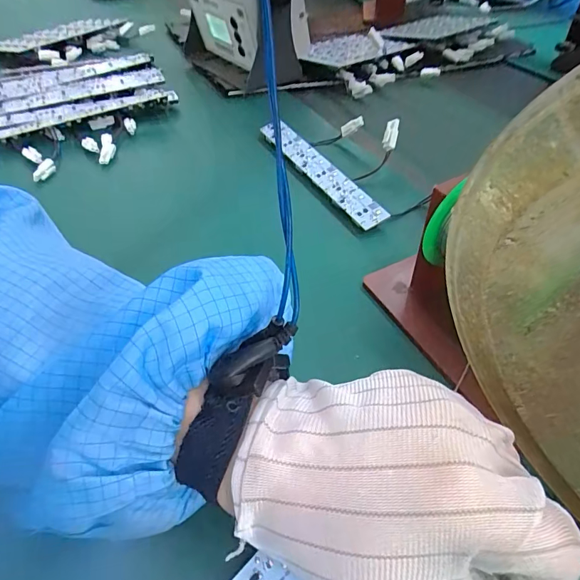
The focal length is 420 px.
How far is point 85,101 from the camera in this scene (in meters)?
0.471

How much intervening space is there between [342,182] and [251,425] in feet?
0.871

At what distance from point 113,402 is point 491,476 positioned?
11.7 cm

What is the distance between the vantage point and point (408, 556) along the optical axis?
121mm

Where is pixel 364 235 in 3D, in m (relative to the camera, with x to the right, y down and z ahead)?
(0.058, -0.043, 0.332)

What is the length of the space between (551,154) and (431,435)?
0.086 m

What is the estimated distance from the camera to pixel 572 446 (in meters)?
0.182

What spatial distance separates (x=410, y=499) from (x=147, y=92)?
51.1 centimetres

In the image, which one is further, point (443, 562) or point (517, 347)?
point (517, 347)

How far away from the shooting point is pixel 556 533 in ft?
0.397

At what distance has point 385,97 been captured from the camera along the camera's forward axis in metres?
0.574

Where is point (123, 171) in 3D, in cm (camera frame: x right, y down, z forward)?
(-19.0, -13.6, 48.3)

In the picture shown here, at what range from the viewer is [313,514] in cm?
13.0

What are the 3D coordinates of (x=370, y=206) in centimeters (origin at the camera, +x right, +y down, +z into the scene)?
(6.5, -6.7, 34.2)

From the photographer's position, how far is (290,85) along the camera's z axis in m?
0.551

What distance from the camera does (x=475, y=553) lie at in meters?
0.120

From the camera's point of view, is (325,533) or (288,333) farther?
(288,333)

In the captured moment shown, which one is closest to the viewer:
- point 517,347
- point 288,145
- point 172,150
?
point 517,347

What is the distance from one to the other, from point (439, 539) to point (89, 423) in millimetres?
111

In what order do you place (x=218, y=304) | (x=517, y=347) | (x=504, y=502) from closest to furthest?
(x=504, y=502), (x=218, y=304), (x=517, y=347)

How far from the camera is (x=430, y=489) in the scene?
0.397ft

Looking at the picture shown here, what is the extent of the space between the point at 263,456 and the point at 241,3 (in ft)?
1.643

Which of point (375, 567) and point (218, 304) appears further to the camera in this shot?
point (218, 304)
